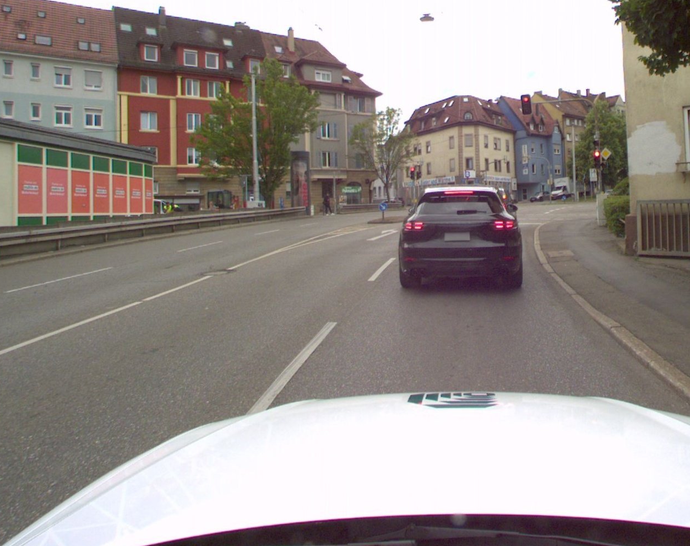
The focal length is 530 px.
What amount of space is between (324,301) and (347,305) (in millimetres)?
447

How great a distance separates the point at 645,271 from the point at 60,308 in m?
9.08

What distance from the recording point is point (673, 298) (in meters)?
6.19

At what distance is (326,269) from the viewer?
11214mm

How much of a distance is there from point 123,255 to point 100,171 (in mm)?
7657

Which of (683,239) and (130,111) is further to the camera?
(130,111)

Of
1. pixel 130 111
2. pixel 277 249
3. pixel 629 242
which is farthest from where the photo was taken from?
pixel 130 111

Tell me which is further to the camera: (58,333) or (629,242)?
(629,242)

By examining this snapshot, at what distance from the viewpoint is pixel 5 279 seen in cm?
1268

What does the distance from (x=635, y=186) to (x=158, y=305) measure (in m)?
9.03

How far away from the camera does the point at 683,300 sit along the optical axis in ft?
19.7

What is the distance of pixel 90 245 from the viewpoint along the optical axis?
18.7 metres

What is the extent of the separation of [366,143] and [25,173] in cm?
4697

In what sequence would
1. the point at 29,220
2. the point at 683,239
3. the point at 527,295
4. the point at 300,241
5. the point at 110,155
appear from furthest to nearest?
1. the point at 110,155
2. the point at 29,220
3. the point at 300,241
4. the point at 683,239
5. the point at 527,295

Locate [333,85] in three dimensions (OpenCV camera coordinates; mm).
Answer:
(-1146, -21053, 59722)

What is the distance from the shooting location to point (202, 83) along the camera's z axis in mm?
53626

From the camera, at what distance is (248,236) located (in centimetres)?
2136

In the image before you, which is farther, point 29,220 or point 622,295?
point 29,220

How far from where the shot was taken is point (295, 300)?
8.14 metres

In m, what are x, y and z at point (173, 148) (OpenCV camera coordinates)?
(-15.83, -11.93, 53.74)

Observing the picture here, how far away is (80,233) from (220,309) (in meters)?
12.2

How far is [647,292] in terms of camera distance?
678cm

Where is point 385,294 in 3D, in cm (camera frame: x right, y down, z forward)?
(67, 30, 822)
